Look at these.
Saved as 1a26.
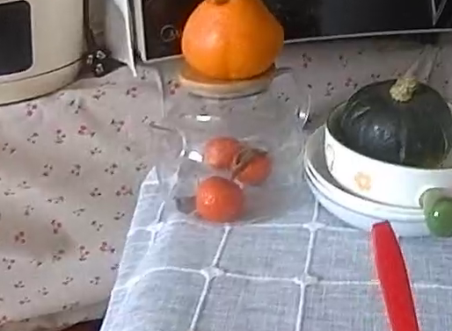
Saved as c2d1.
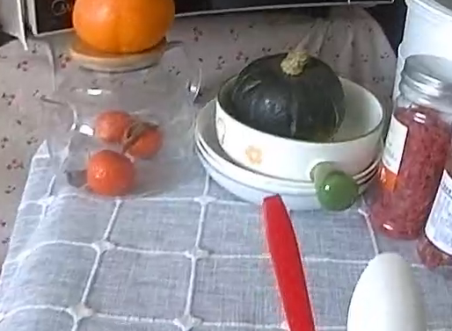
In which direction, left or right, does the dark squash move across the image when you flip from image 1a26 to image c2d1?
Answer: Left
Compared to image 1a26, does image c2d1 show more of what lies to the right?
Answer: Yes
